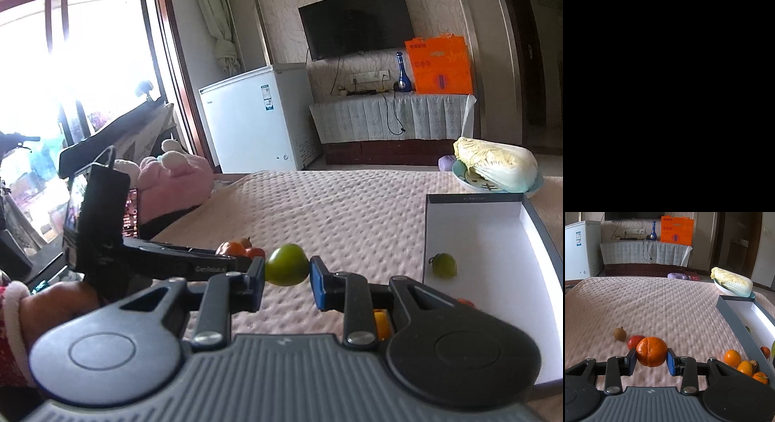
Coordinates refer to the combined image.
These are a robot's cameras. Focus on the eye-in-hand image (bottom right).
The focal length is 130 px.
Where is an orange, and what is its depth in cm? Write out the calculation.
Pixel: (651, 352)
Opposite edges: (636, 352), (667, 352)
Span in the image = 667 - 636 = 31 px
True span ~ 3.4 cm
Distance from the camera = focal length * true span / span in the image = 130 * 3.4 / 31 = 14.3 cm
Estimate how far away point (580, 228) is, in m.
1.092
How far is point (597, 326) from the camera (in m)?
0.278
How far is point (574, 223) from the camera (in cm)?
143.2
